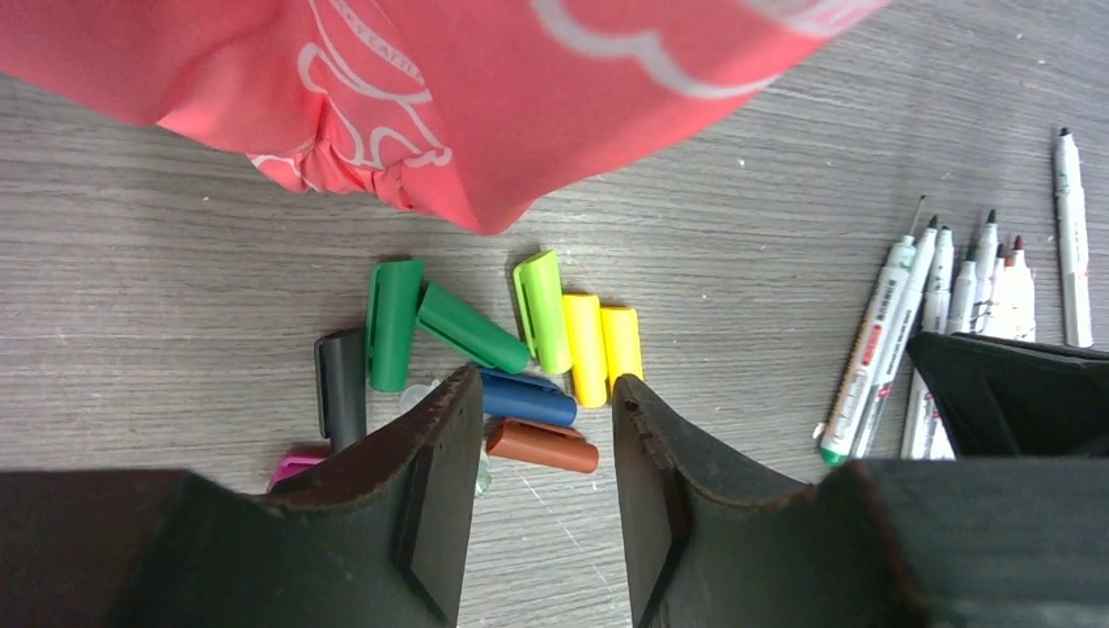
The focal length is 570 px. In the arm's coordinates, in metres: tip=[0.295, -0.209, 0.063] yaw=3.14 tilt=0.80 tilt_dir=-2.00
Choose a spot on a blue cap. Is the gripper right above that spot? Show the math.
Blue cap: at (525, 398)
Spot straight below the gripper: (501, 356)
Gap right in the image ≈ 0.008 m
Gap up in the image ≈ -0.016 m
Image right, in the arm's axes = (cos(yaw), sin(yaw)) = (cos(3.14), sin(3.14)) = (-1.000, 0.002)
Image up, in the arm's axes = (-sin(yaw), cos(yaw)) = (-0.002, -1.000)
Move = gap right × image right + gap up × image up = 0.008 × (-1.000, 0.002) + (-0.016) × (-0.002, -1.000) = (-0.008, 0.016) m
Target = tip + move = (0.295, -0.209) + (-0.008, 0.016) = (0.287, -0.193) m
Distance to move = √((-0.008)² + 0.016²) = 0.018 m
Lined up (within 0.02 m)? 0.018 < 0.02, so yes
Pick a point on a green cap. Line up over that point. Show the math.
Green cap: at (398, 275)
Spot straight below the gripper: (501, 356)
Gap right in the image ≈ -0.032 m
Gap up in the image ≈ 0.027 m
Image right, in the arm's axes = (cos(yaw), sin(yaw)) = (cos(3.14), sin(3.14)) = (-1.000, 0.002)
Image up, in the arm's axes = (-sin(yaw), cos(yaw)) = (-0.002, -1.000)
Move = gap right × image right + gap up × image up = -0.032 × (-1.000, 0.002) + 0.027 × (-0.002, -1.000) = (0.032, -0.027) m
Target = tip + move = (0.295, -0.209) + (0.032, -0.027) = (0.327, -0.236) m
Distance to move = √(0.032² + (-0.027)²) = 0.042 m
Lined up already (within 0.02 m)? 0.042 ≥ 0.02, so no
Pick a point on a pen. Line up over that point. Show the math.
Pen: at (1069, 177)
Spot straight below the gripper: (501, 356)
Gap right in the image ≈ 0.295 m
Gap up in the image ≈ 0.065 m
Image right, in the arm's axes = (cos(yaw), sin(yaw)) = (cos(3.14), sin(3.14)) = (-1.000, 0.002)
Image up, in the arm's axes = (-sin(yaw), cos(yaw)) = (-0.002, -1.000)
Move = gap right × image right + gap up × image up = 0.295 × (-1.000, 0.002) + 0.065 × (-0.002, -1.000) = (-0.295, -0.064) m
Target = tip + move = (0.295, -0.209) + (-0.295, -0.064) = (0.000, -0.273) m
Distance to move = √((-0.295)² + (-0.064)²) = 0.302 m
Lined up already (within 0.02 m)? 0.302 ≥ 0.02, so no
